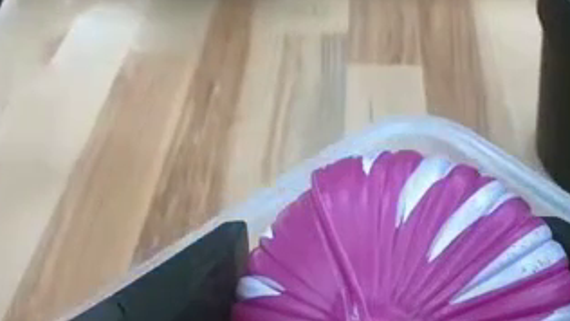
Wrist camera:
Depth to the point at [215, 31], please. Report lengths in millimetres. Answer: It's roughly 365 mm from the lens.
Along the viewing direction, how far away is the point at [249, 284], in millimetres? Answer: 83 mm or so.
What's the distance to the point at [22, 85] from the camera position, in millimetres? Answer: 340 mm.
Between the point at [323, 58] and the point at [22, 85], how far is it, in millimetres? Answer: The distance is about 170 mm.
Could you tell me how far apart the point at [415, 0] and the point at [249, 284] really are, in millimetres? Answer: My estimate is 331 mm.
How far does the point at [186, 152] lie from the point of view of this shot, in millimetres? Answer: It's roughly 297 mm from the lens.
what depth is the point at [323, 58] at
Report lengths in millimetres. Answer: That's 341 mm.
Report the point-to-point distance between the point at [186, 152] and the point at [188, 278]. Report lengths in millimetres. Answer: Close to 219 mm.
